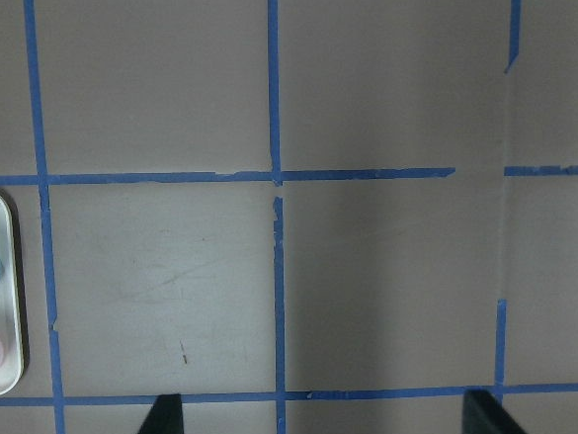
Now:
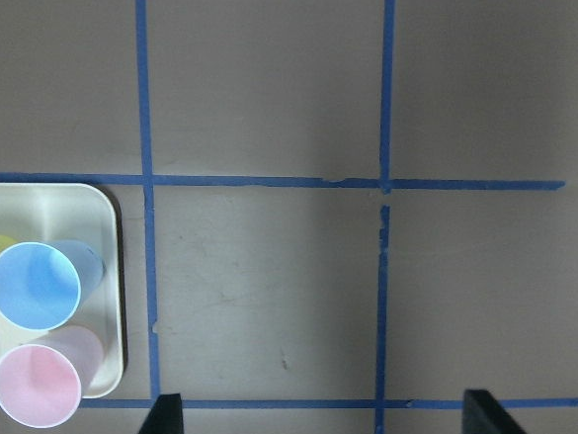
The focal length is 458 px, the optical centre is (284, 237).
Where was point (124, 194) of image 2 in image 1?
[20, 194]
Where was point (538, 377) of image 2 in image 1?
[439, 365]
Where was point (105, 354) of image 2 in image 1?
[5, 353]
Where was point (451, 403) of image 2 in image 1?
[351, 394]
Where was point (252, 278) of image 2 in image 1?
[150, 273]
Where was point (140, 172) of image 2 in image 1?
[35, 172]
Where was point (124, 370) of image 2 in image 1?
[25, 368]
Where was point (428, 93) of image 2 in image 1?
[313, 89]
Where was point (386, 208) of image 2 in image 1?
[279, 199]
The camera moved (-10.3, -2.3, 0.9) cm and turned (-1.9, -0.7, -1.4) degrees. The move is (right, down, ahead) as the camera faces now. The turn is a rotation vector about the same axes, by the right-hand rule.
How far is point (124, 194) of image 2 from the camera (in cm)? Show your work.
Same point in image 1: (20, 194)
Lens distortion: small
Without the rotation = (20, 194) rotated by (1.9, 0.7, 1.4) degrees = (28, 173)
Shift in x = 28 - 124 = -96 px
Pixels from centre = 28 - 284 = -256 px
Depth = (focal length * move right - pixels from centre * move ahead) / shift = (458 * (-10.3) - (-256) * 0.9) / (-96) = (-4717.4 - (-230.4)) / (-96) = -4487 / (-96) = 46.7 cm
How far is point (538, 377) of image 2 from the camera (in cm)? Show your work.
Same point in image 1: (439, 365)
Lens distortion: small
Without the rotation = (439, 365) rotated by (1.9, 0.7, 1.4) degrees = (441, 353)
Shift in x = 441 - 538 = -97 px
Pixels from centre = 441 - 284 = 157 px
Depth = (focal length * move right - pixels from centre * move ahead) / shift = (458 * (-10.3) - 157 * 0.9) / (-97) = (-4717.4 - 141.3) / (-97) = -4858.7 / (-97) = 50.1 cm
